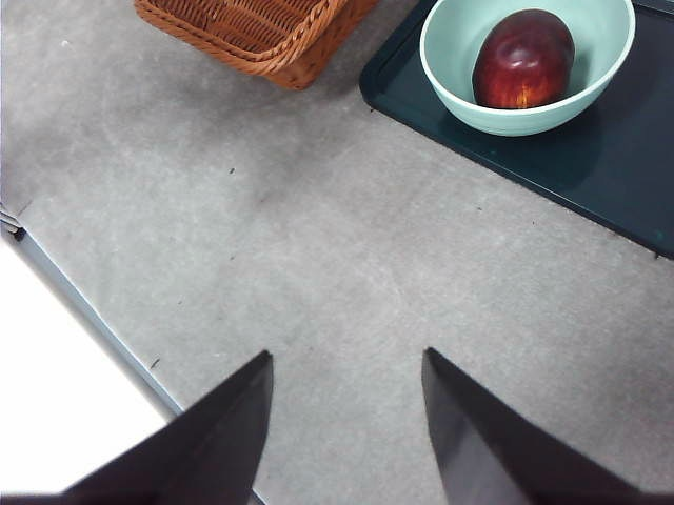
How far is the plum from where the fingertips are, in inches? 9.0 in
